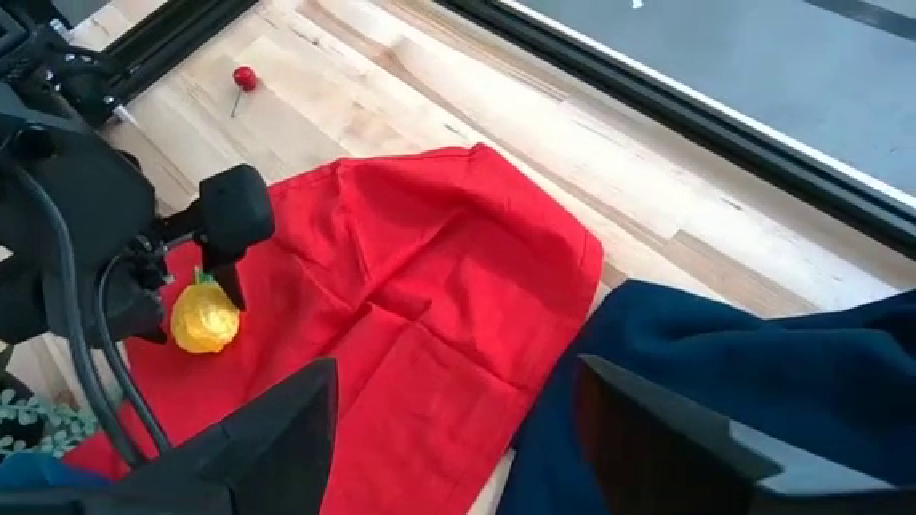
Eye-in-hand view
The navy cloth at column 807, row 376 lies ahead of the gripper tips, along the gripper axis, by 17 cm.
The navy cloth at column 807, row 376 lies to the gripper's right.
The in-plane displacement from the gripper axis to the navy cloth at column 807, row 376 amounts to 22 cm right and 10 cm down.
